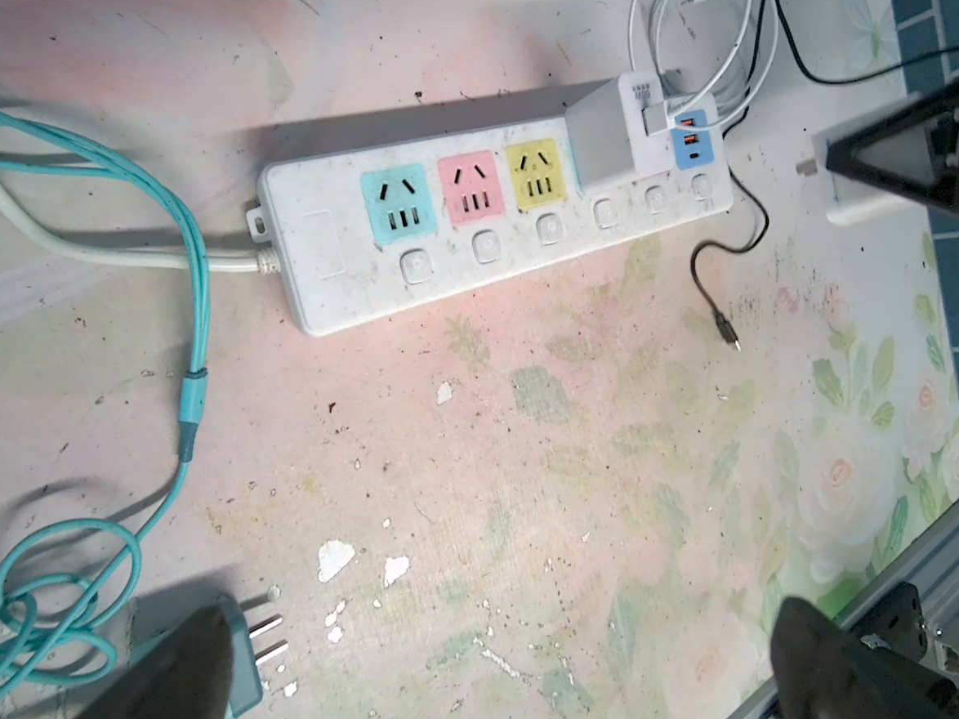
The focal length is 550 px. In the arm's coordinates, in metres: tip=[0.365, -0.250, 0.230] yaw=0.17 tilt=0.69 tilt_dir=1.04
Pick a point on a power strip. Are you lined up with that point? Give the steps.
Power strip: at (396, 226)
Spot straight below the gripper: (309, 419)
Error right in the picture ≈ 0.035 m
Error up in the picture ≈ 0.090 m
Picture right, in the arm's axes = (cos(yaw), sin(yaw)) = (cos(0.17), sin(0.17)) = (0.986, 0.169)
Picture up, in the arm's axes = (-sin(yaw), cos(yaw)) = (-0.169, 0.986)
Move = error right · picture right + error up · picture up = 0.035 · (0.986, 0.169) + 0.090 · (-0.169, 0.986) = (0.019, 0.095) m
Goal = tip + move = (0.365, -0.250) + (0.019, 0.095) = (0.384, -0.155) m
Distance to move = √(0.019² + 0.095²) = 0.097 m
Lined up (within 0.02 m)? 0.097 ≥ 0.02, so no
